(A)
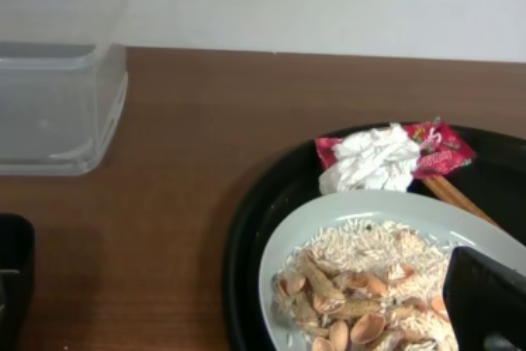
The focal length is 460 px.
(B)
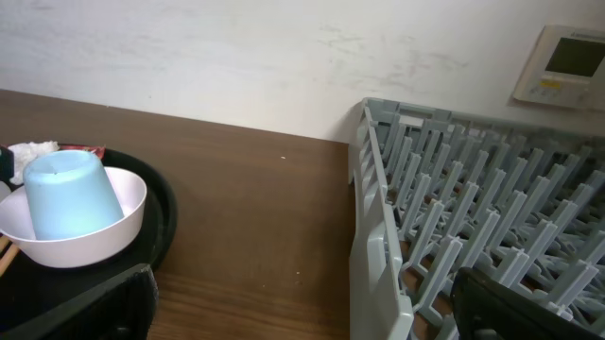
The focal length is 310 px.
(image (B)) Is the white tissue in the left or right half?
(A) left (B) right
A
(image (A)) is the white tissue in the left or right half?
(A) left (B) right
B
